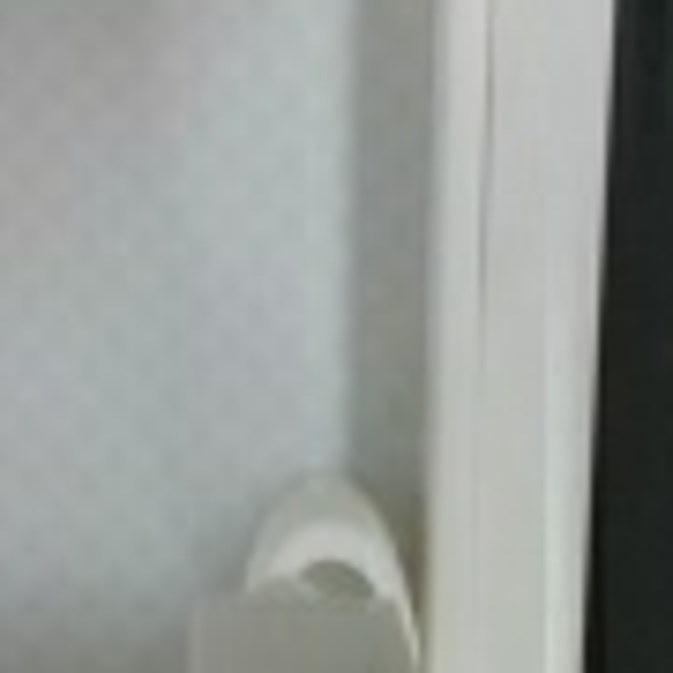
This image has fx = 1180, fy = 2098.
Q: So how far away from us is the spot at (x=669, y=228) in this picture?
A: Depth: 239 mm.
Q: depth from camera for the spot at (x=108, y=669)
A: Somewhere near 237 mm.
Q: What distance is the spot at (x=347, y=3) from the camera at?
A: The spot at (x=347, y=3) sits about 231 mm away.
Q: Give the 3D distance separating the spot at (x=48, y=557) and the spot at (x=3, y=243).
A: The distance is about 36 mm.
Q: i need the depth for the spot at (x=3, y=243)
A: Estimated at 231 mm.
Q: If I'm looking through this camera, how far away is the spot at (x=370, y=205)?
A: The spot at (x=370, y=205) sits about 234 mm away.
